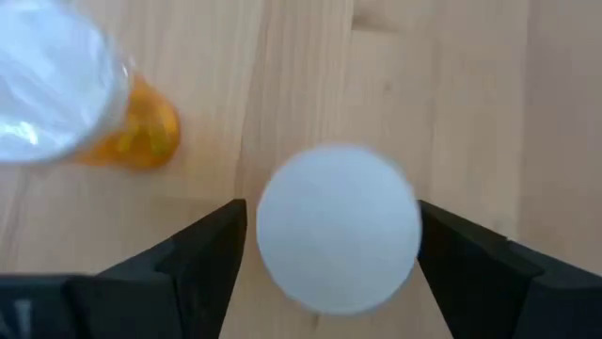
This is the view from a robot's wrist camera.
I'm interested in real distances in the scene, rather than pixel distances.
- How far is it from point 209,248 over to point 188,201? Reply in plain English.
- Roughly 7.0 cm in a straight line.
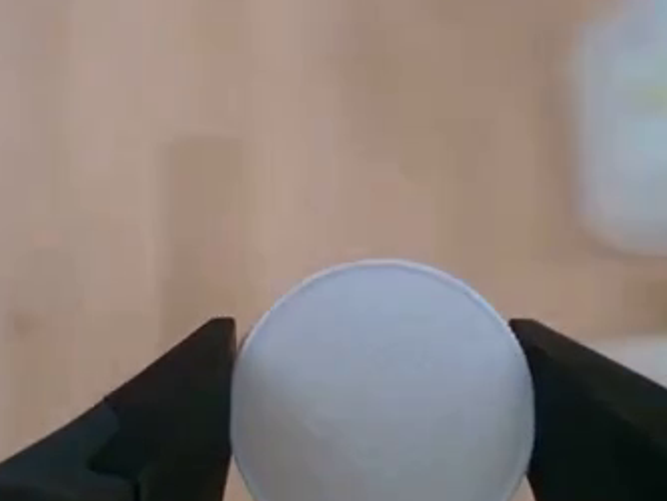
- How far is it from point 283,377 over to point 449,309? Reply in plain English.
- Roughly 2.6 cm in a straight line.
